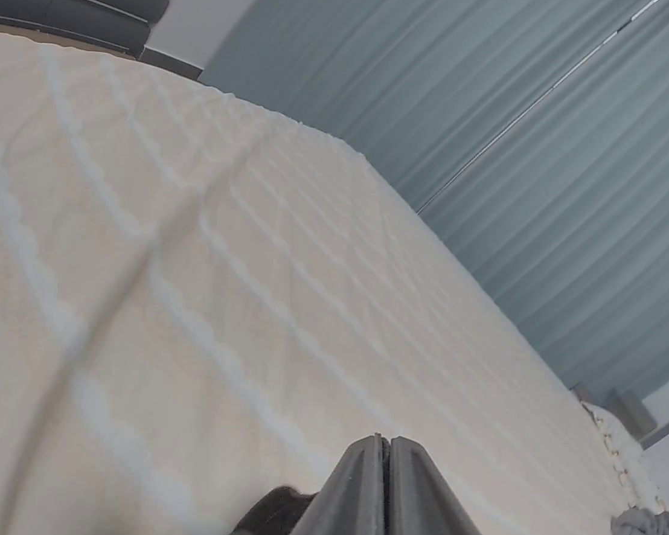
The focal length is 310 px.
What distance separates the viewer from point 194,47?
1.666 metres

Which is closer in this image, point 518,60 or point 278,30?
point 518,60

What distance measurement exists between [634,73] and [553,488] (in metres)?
1.770

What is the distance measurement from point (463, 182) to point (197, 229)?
136.7 centimetres

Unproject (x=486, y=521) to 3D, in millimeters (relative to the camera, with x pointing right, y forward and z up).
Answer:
(134, 217, -239)

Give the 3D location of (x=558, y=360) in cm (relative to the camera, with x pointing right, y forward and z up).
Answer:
(117.5, 135.7, -49.5)

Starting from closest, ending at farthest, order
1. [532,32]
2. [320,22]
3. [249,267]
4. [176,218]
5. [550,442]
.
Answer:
[176,218] → [249,267] → [550,442] → [532,32] → [320,22]

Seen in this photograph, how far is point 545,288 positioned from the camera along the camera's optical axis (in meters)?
1.306

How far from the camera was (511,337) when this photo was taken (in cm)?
88.0

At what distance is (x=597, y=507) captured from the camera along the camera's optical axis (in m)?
0.403

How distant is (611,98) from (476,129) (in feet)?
2.267

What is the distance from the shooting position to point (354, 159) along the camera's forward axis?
1.029m

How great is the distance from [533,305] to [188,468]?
1610 mm

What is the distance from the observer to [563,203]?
1198 millimetres

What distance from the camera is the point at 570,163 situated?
3.770 ft

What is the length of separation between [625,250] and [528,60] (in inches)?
40.52

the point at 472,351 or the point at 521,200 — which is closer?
the point at 472,351

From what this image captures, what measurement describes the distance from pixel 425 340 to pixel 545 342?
137.8 cm

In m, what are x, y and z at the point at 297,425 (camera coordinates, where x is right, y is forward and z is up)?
(-0.026, 0.188, -0.100)

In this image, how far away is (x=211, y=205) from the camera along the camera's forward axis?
0.293 meters

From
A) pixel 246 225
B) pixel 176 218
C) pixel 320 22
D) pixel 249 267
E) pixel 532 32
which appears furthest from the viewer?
pixel 320 22

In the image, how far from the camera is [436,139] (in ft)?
4.512
